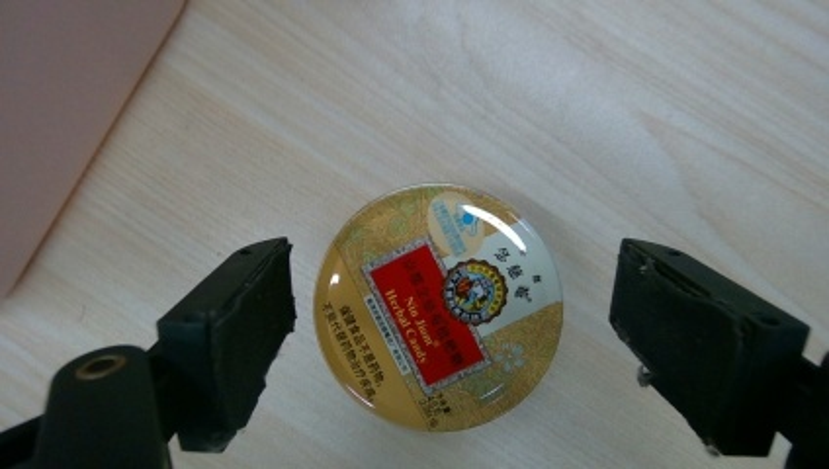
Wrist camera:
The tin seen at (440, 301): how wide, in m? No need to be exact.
around 0.07 meters
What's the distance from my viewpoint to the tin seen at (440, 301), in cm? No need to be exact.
around 12 centimeters
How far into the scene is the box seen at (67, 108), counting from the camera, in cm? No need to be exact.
around 14 centimeters
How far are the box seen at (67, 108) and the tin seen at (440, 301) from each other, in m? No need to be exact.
around 0.14 meters
